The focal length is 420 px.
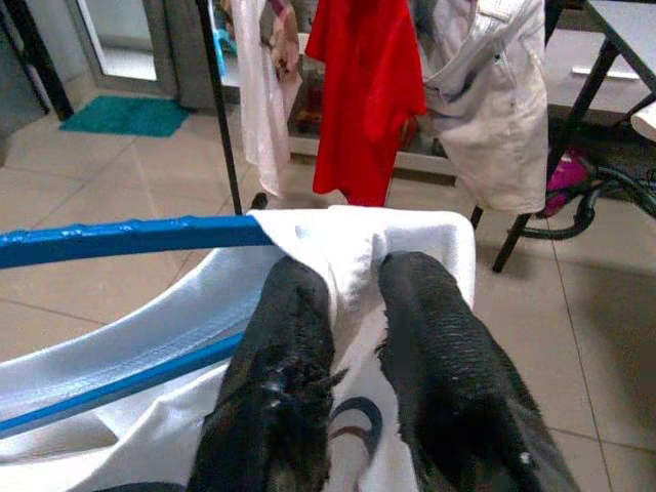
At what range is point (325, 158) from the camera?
99.3 centimetres

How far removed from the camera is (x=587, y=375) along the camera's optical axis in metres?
0.923

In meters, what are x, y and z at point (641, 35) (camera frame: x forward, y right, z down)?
(0.601, 0.456, -0.299)

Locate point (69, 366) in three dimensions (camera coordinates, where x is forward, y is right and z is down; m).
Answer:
(0.132, -0.084, 0.041)

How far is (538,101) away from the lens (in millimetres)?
654

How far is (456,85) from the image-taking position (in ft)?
2.362

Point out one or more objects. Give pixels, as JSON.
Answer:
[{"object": "blue bar", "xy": [124, 237]}]

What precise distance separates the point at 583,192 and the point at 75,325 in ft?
4.789

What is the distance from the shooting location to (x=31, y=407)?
5.48 inches

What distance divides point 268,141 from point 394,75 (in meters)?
0.320

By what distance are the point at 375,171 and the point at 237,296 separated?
0.769 m

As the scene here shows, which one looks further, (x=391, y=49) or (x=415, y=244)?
(x=391, y=49)

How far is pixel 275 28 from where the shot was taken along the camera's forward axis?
0.708 metres

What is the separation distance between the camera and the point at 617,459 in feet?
2.715

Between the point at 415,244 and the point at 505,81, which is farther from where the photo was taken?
the point at 505,81

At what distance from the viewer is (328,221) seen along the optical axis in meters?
0.092

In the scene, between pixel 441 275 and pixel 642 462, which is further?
pixel 642 462

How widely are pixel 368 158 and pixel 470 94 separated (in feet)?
0.744
